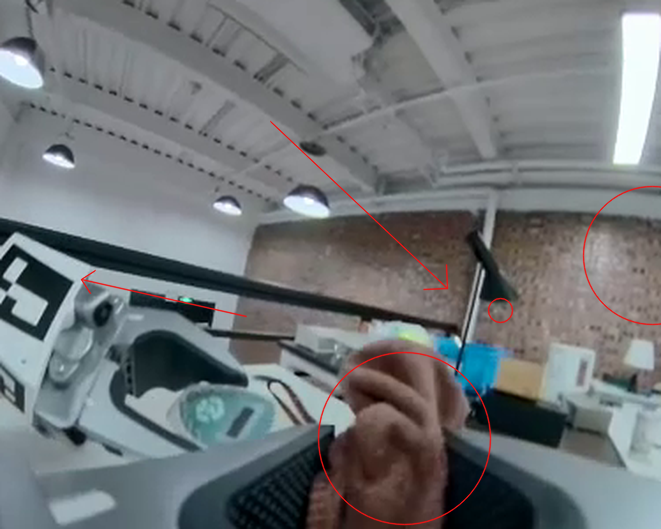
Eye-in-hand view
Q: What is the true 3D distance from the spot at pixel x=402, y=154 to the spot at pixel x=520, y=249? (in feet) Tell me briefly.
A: Estimated: 6.1 feet.
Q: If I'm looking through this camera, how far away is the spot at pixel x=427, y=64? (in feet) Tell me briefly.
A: About 6.1 feet from the camera.
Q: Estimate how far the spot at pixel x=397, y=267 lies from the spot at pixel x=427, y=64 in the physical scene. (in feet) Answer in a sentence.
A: My estimate is 7.7 feet.
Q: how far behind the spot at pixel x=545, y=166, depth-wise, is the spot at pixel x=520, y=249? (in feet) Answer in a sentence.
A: It's 1.3 feet farther away.
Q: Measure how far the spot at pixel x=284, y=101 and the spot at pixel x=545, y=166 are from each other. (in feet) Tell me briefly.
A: Close to 9.1 feet.
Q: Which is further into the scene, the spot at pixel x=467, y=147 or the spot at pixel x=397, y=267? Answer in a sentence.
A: The spot at pixel x=397, y=267 is further.
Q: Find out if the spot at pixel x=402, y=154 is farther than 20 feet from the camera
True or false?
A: False
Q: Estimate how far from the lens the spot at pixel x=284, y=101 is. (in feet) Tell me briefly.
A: Approximately 9.4 feet.
